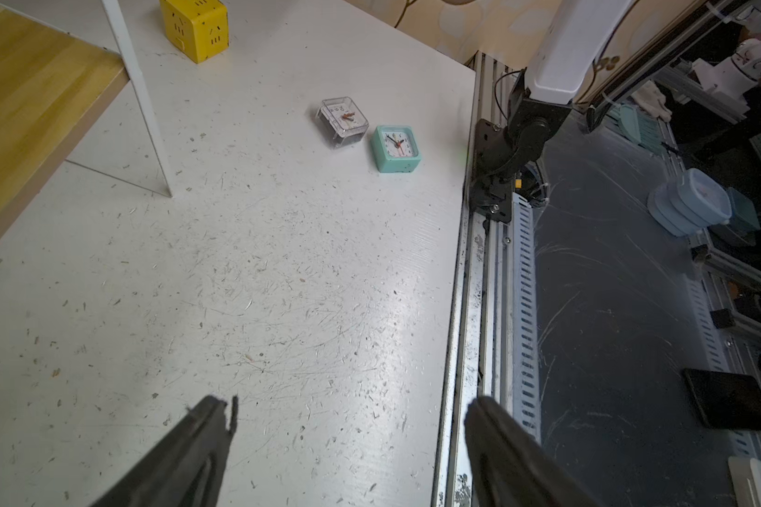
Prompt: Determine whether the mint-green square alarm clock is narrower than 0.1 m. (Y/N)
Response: Y

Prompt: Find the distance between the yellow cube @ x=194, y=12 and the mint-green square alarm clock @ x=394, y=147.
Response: 0.30 m

